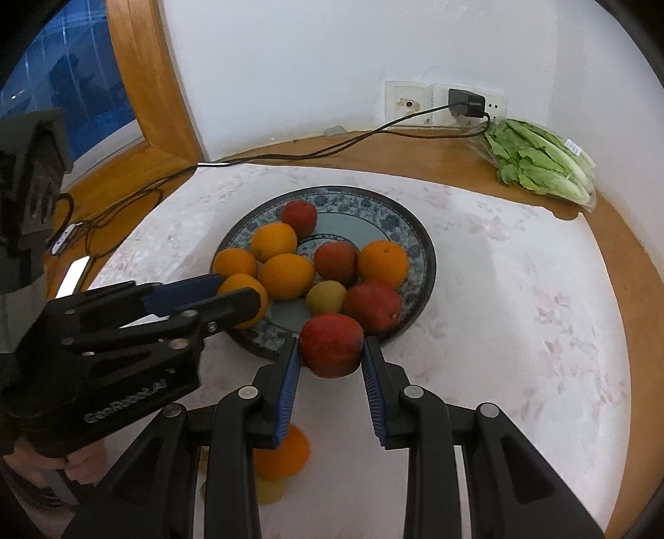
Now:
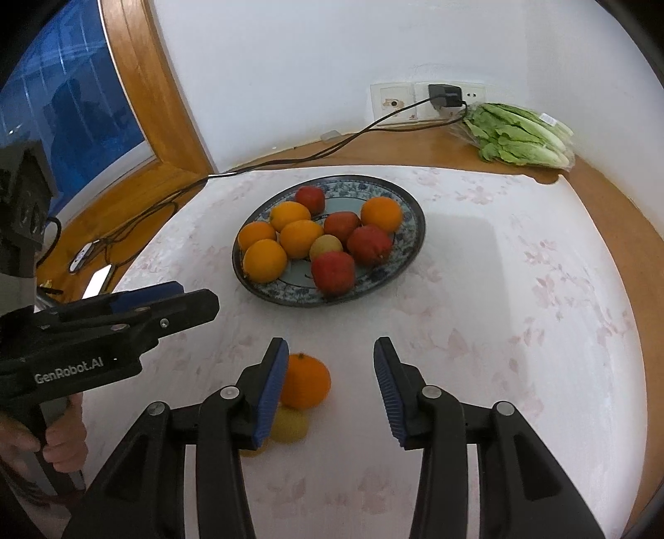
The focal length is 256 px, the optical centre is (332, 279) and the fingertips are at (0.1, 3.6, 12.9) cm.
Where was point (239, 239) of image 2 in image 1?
[217, 259]
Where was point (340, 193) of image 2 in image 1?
[340, 207]
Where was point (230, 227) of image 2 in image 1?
[213, 232]
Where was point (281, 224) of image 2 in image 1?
[264, 257]
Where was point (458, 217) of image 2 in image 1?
[470, 254]
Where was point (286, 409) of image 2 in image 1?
[263, 477]
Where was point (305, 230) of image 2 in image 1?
[292, 267]
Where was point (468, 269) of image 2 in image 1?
[476, 325]
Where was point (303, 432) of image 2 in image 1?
[278, 495]
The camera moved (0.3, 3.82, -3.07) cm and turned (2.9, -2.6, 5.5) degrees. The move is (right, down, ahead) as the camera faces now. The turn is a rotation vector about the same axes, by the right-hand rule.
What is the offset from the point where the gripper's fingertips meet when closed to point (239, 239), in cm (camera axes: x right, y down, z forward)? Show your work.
In image 1: (217, 259)
Lens distortion: small
Corrected for the turn = (217, 259) rotated by (-2.9, 2.6, -5.5) degrees = (230, 283)
Shift in y = 283 - 239 = 44 px
Pixels from centre = 283 - 279 = 4 px
Depth = (focal length * move down - pixels from centre * move ahead) / shift = (256 * 3.82 - 4 * (-3.07)) / 44 = (977.92 - (-12.28)) / 44 = 990.2 / 44 = 22.5 cm
Right of the camera ~ -8.6 cm
Down from the camera ~ -3.8 cm
From the fingertips = (right, down, depth) - fingertips = (-8.6, -3.8, 22.5) - (0.1, 3.6, 12.9) = (-8.7, -7.4, 9.6) cm
Would closing now pinch that exact spot? no
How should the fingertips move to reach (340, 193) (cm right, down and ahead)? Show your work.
In image 1: (340, 207)
Lens distortion: too large to triangulate
Depth by eye ~ 27.1 cm
Right of the camera ~ 0.9 cm
Down from the camera ~ -9.5 cm
From the fingertips = (right, down, depth) - fingertips = (0.9, -9.5, 27.1) - (0.1, 3.6, 12.9) = (0.8, -13.1, 14.2) cm
Would closing now pinch that exact spot? no
